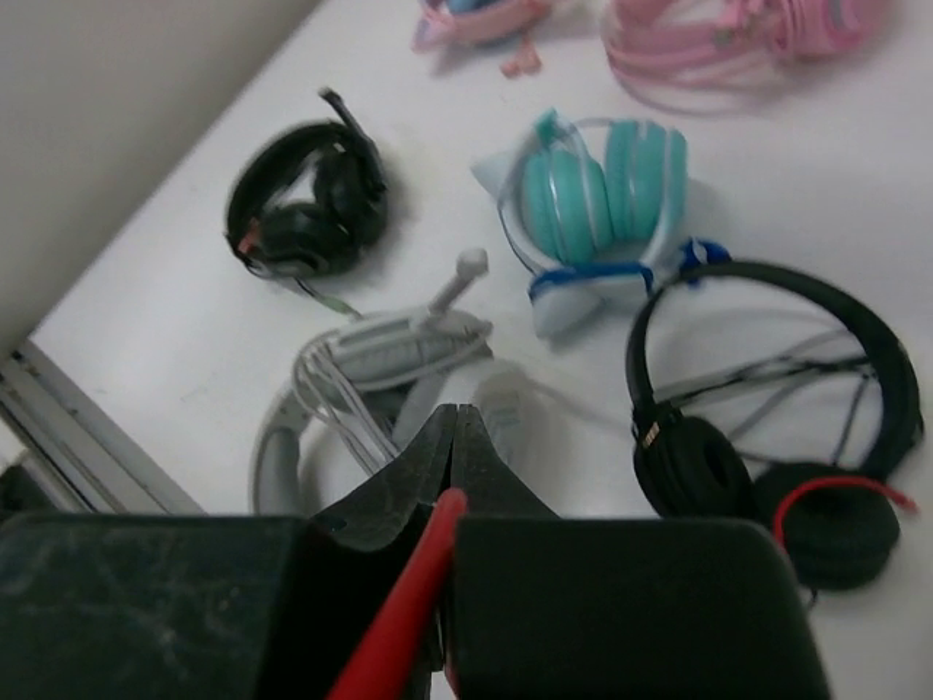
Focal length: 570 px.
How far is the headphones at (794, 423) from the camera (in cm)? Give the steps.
True size ≈ 15.5 cm
Edges: (629, 343), (892, 471)
Apparent size = √((892 - 629)² + (471 - 343)²) = 292 px
Distance = focal length × true size / apparent size = 570 × 15.5 / 292 = 30.3 cm
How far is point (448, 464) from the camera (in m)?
0.101
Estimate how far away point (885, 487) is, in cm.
30.0
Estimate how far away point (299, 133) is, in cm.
57.0
